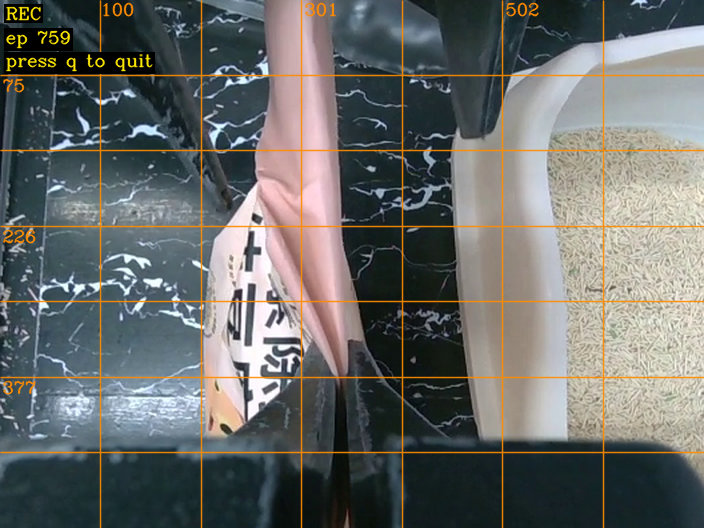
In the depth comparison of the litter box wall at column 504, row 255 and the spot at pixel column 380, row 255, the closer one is the litter box wall at column 504, row 255.
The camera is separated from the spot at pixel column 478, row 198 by three hundred thirty-two millimetres.
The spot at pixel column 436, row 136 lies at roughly four hundred thirty-two millimetres from the camera.
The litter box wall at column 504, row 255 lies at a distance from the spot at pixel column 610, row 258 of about one hundred forty-seven millimetres.
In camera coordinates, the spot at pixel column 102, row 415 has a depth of three hundred eighty-six millimetres.
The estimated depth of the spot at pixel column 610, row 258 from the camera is three hundred ninety-eight millimetres.
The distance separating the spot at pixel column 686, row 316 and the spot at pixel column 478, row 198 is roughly two hundred millimetres.
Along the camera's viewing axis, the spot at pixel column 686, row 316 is three hundred ninety millimetres out.
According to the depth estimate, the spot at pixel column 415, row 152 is four hundred twenty-nine millimetres from the camera.
